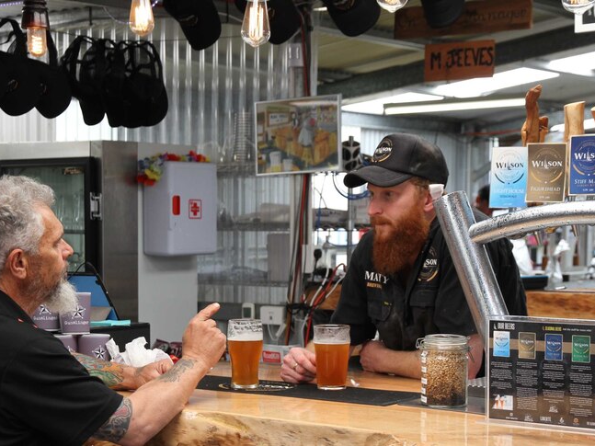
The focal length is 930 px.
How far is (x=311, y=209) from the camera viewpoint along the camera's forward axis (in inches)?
248

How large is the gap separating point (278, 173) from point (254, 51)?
112 centimetres

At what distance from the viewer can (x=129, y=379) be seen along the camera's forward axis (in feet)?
8.18

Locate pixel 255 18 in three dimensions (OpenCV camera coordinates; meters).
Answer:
(-0.14, -0.66, 3.02)

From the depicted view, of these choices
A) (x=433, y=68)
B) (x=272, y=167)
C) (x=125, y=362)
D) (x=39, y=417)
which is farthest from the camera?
(x=433, y=68)

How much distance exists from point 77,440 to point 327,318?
3355mm

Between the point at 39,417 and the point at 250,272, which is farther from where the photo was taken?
the point at 250,272

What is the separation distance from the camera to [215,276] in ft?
22.5

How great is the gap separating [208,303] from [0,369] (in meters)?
4.75

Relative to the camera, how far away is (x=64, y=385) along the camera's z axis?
6.87ft

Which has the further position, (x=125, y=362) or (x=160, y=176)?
(x=160, y=176)

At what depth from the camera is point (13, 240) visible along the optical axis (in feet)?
7.42

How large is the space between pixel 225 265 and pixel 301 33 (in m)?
1.77

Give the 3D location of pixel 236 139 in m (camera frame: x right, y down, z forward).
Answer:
(-0.43, -0.59, 6.60)

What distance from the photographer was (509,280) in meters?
3.00

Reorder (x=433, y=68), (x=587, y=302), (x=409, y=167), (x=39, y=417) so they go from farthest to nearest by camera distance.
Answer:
1. (x=433, y=68)
2. (x=587, y=302)
3. (x=409, y=167)
4. (x=39, y=417)

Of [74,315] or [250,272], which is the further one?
[250,272]

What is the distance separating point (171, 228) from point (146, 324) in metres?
2.87

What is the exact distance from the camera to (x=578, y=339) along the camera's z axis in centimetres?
186

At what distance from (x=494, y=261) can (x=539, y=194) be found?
0.80 meters

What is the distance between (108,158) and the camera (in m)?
6.13

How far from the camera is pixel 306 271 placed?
6.23m

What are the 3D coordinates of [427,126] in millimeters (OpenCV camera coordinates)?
(2274, -1694, 16451)
